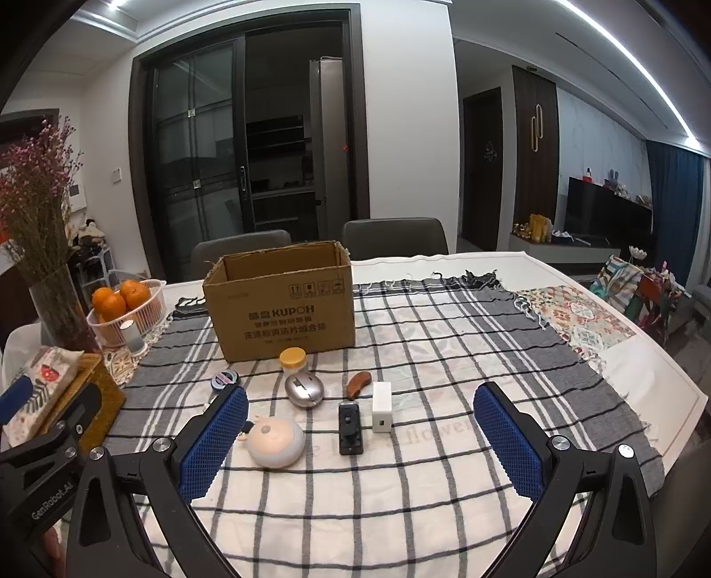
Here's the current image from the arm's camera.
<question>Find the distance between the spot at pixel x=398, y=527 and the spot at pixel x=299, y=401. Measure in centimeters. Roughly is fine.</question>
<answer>20 centimeters.</answer>
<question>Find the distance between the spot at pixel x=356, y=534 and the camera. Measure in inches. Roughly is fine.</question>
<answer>8 inches.</answer>
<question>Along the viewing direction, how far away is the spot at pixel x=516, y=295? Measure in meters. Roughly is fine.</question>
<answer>0.61 meters.</answer>
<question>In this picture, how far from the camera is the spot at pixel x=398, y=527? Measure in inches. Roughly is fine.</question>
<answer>8 inches.</answer>
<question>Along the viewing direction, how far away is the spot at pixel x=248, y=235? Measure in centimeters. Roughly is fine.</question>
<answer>83 centimeters.</answer>
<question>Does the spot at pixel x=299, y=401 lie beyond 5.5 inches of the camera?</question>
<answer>Yes.</answer>
